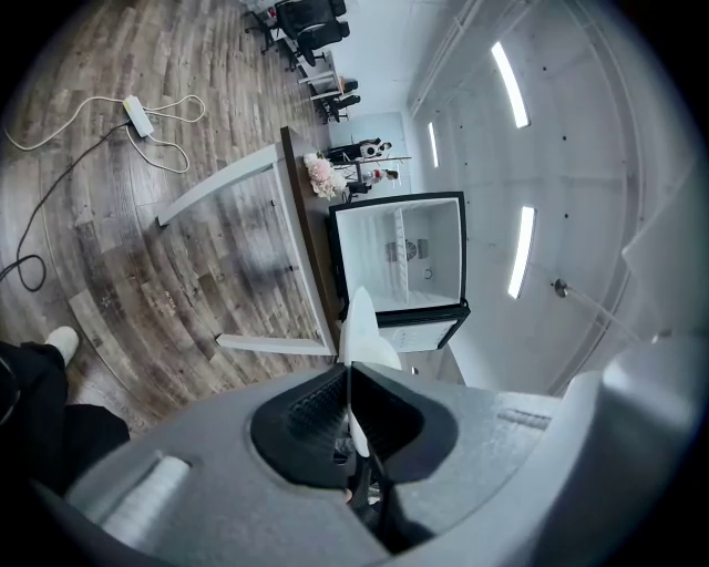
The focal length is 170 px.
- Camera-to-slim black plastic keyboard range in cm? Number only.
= no slim black plastic keyboard in view
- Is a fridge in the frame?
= yes
